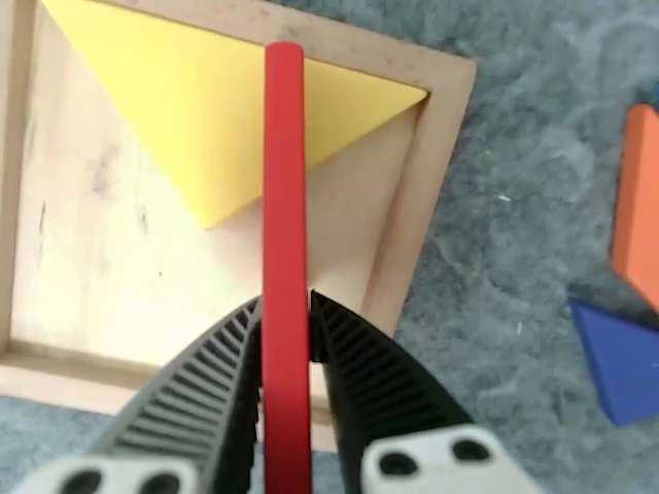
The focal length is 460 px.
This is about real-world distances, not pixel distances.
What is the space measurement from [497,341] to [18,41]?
162 millimetres

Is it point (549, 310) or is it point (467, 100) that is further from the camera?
point (549, 310)

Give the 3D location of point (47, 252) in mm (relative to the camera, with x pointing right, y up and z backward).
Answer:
(-81, -1, -136)

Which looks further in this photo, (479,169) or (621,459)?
(621,459)

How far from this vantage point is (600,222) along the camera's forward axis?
0.141m

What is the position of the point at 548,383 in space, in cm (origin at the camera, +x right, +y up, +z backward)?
(7.3, -4.5, -15.5)

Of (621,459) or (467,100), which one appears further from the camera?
(621,459)

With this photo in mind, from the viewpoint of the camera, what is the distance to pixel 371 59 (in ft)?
0.385

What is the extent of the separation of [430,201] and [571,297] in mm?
57

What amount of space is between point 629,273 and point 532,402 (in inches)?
2.08

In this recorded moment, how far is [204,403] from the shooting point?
8.6 centimetres

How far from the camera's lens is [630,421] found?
15.1cm

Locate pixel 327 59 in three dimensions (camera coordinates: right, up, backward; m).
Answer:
(0.000, 0.048, -0.117)

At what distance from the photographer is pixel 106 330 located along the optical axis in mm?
143

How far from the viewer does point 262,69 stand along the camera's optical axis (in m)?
0.116

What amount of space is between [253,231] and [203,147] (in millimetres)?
28

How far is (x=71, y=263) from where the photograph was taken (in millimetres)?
137

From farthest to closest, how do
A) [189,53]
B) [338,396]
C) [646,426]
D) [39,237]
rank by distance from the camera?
1. [646,426]
2. [39,237]
3. [189,53]
4. [338,396]

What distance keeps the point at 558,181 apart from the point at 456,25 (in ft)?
0.174

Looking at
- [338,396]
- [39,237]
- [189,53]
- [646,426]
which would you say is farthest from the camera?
[646,426]

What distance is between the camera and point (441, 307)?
0.145m

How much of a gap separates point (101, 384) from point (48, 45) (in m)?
0.099

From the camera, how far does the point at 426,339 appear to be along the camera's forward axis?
0.148 metres
